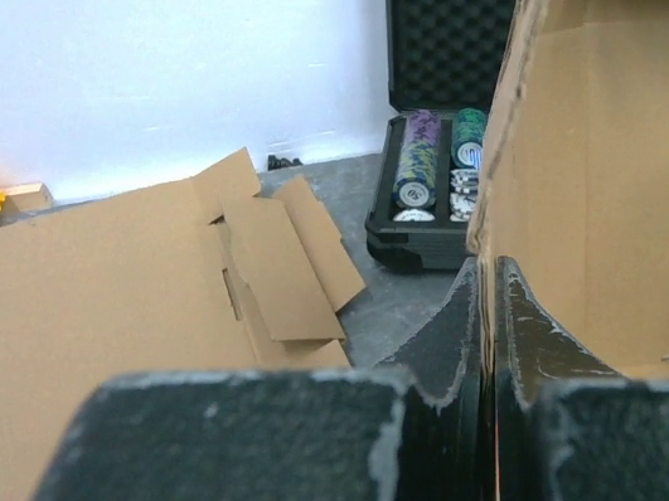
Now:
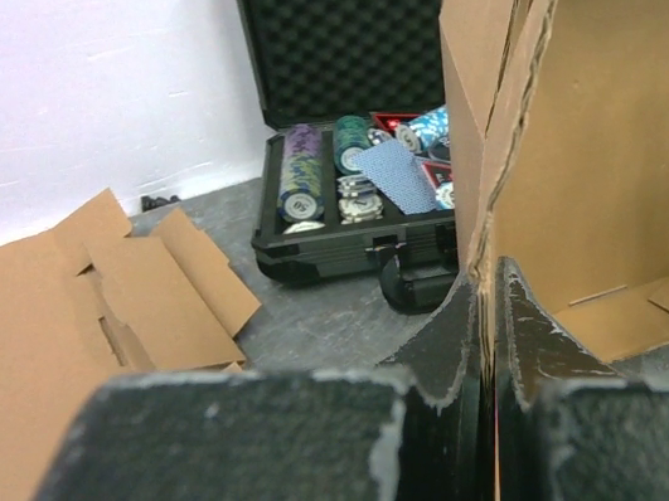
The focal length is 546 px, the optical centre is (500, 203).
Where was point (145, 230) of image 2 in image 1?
[269, 190]
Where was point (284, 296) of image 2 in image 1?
[385, 278]
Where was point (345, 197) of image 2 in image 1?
[457, 191]
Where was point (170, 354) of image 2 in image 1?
[281, 320]
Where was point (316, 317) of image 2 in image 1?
[413, 306]
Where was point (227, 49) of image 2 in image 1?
[367, 28]
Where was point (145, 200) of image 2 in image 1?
[271, 159]
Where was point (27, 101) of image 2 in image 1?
[189, 56]
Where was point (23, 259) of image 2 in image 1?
[167, 201]
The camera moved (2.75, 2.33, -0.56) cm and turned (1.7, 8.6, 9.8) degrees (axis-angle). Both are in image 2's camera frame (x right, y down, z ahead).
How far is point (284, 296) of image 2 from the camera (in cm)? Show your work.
Same point in image 1: (385, 278)
Lens distortion: small
With the camera's turn undone = (385, 278) rotated by (-1.7, -8.6, -9.8) degrees = (312, 325)
Disparity in y = 325 - 296 = 29 px
Pixels from centre = 325 - 203 = 122 px
Depth = (focal length * move down - pixels from centre * move ahead) / disparity = (546 * 2.33 - 122 * (-0.56)) / 29 = (1272.18 - (-68.32)) / 29 = 1340.5 / 29 = 46.2 cm
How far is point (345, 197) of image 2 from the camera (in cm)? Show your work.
Same point in image 1: (457, 191)
Lens distortion: small
With the camera's turn undone = (457, 191) rotated by (-1.7, -8.6, -9.8) degrees = (373, 222)
Disparity in x = 373 - 345 = 28 px
Pixels from centre = 373 - 500 = -127 px
Depth = (focal length * move right - pixels from centre * move ahead) / disparity = (546 * 2.75 - (-127) * (-0.56)) / 28 = (1501.5 - 71.12) / 28 = 1430.38 / 28 = 51.1 cm
